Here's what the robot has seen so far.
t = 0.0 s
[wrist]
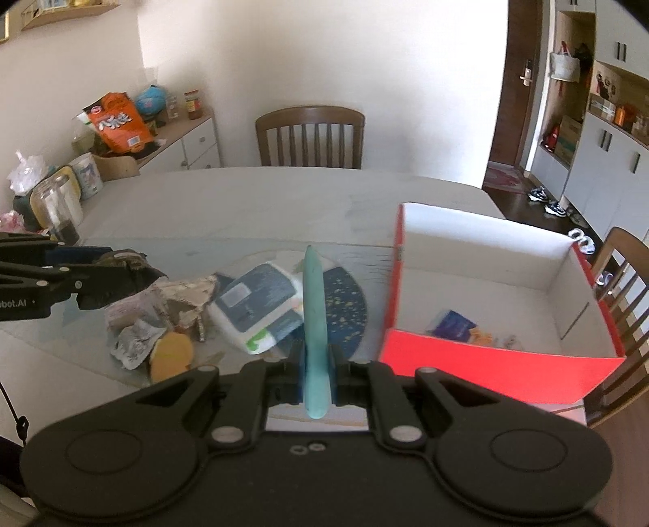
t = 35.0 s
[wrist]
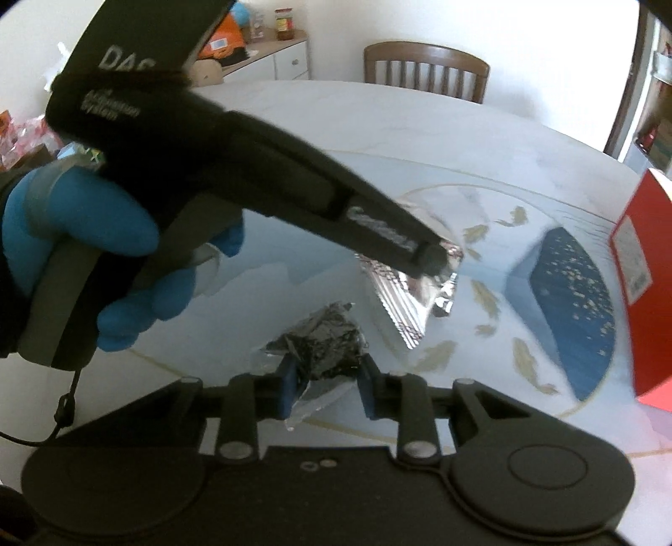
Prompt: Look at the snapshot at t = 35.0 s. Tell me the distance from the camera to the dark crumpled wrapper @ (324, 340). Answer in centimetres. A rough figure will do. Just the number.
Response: 14

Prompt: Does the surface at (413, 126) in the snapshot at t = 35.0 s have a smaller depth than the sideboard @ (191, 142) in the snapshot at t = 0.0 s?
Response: yes

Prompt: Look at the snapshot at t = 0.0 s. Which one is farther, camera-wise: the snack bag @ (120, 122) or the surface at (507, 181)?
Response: surface at (507, 181)

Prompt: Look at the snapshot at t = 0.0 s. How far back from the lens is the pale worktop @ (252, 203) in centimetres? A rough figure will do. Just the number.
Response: 59

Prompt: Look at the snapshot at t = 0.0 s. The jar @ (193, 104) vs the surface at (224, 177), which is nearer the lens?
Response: surface at (224, 177)

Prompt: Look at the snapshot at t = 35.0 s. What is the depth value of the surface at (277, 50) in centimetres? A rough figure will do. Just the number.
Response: 77

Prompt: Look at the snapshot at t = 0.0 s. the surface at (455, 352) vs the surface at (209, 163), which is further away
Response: surface at (209, 163)

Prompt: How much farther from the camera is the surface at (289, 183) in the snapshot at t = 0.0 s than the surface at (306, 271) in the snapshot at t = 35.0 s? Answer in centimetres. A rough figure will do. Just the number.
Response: 42

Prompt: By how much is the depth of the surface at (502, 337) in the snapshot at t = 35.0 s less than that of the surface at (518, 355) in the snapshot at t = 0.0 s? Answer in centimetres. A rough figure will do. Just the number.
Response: 3

